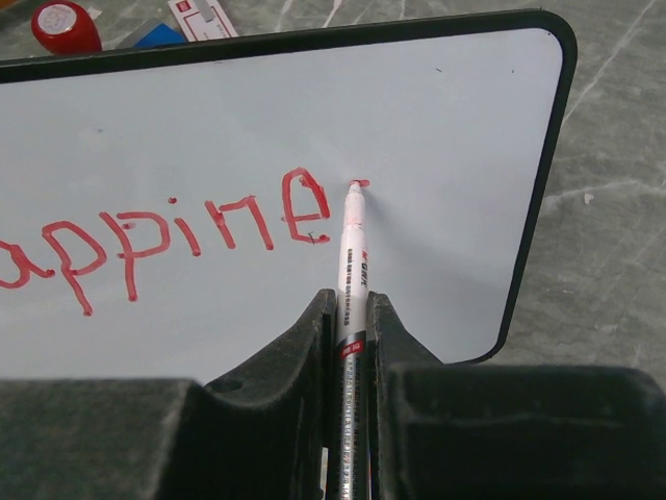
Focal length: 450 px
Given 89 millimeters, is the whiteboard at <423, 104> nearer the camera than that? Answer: no
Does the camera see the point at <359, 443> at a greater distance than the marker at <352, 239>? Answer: no
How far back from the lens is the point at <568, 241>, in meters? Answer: 0.334 meters
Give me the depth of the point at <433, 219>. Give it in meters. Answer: 0.197 meters
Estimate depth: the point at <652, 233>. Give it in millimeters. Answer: 335 millimeters
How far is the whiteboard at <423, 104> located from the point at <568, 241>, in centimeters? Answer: 22.9 centimeters
